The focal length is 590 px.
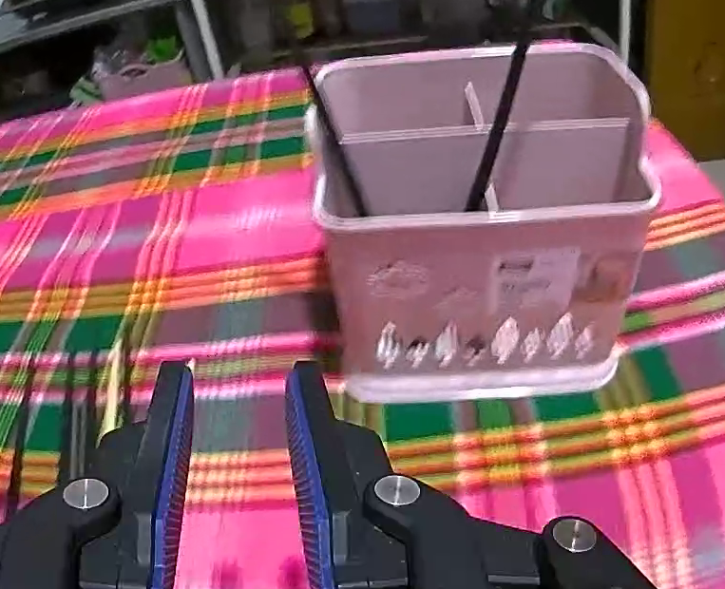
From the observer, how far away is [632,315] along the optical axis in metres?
0.317

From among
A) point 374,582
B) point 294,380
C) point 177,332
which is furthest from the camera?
point 177,332

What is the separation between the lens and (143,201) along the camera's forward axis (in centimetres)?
45.6

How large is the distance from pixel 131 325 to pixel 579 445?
27.5 centimetres

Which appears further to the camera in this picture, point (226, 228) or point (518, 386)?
point (226, 228)

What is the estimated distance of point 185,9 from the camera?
1.145 metres

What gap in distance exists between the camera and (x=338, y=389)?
308mm

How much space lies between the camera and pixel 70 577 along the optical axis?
0.060m

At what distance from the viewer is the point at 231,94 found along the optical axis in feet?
1.969

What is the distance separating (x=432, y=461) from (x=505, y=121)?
0.510 feet

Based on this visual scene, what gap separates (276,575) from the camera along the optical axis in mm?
236

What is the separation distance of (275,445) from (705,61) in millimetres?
1650

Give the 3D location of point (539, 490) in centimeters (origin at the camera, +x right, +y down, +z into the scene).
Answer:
(8.5, 9.0, 25.3)

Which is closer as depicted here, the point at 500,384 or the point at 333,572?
the point at 333,572

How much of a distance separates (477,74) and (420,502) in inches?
9.60

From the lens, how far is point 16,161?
560 millimetres

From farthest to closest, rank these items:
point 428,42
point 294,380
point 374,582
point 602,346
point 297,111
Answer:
point 428,42
point 297,111
point 602,346
point 294,380
point 374,582

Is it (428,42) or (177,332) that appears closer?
(177,332)

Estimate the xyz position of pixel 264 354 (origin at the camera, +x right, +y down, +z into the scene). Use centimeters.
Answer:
(-5.5, 3.4, 32.8)

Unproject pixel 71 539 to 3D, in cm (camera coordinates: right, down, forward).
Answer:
(-3.6, 3.4, 6.6)

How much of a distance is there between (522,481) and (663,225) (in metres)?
0.215

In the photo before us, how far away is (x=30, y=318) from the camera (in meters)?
0.369

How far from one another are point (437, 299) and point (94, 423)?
199 millimetres
